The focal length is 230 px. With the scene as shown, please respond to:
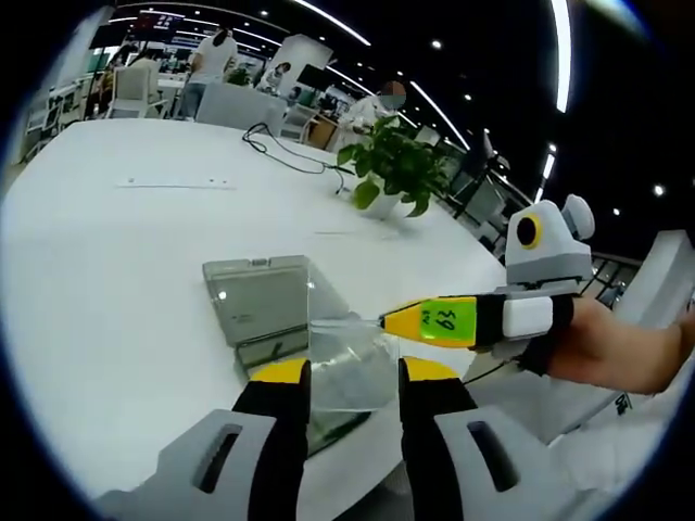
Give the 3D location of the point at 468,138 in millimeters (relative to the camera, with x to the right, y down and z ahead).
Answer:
(2652, -2760, 4208)

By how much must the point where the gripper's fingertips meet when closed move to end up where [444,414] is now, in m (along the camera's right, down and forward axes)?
(0.028, -0.006, -0.056)

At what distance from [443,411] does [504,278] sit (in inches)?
54.91

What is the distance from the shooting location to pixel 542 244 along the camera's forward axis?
0.405 feet

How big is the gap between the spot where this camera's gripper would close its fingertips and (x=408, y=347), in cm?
25.7

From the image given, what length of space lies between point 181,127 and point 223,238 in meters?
0.678

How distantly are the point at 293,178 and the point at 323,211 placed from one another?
175 mm

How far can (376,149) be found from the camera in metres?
0.603

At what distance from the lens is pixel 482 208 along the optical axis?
4.808 metres

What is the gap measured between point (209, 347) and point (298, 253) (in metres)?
0.230

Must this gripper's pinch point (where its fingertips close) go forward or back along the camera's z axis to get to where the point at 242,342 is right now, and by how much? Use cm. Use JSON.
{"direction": "forward", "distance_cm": 6.5}

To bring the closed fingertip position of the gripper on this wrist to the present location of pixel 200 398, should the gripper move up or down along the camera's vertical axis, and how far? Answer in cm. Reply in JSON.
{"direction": "down", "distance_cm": 7.0}

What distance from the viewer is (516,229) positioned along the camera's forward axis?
151mm

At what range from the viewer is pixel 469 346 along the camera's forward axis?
99 mm

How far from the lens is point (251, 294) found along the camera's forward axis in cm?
24.6

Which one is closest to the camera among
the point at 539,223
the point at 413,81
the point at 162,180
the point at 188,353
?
the point at 539,223

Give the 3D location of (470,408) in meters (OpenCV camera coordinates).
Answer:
(0.042, 0.053, 0.060)

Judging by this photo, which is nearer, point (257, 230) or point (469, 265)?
point (257, 230)

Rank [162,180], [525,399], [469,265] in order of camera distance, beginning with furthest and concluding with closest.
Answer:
[469,265], [162,180], [525,399]

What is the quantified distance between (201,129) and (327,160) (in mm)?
612

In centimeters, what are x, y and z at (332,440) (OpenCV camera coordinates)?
(-2.0, 18.4, 17.9)

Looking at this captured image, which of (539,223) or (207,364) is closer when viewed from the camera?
(539,223)

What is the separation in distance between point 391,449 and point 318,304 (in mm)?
206

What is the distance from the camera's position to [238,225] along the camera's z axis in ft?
1.182

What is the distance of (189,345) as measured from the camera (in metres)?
0.178

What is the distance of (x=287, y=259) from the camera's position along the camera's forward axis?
12.48 inches

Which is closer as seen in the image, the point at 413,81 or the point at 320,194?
the point at 320,194
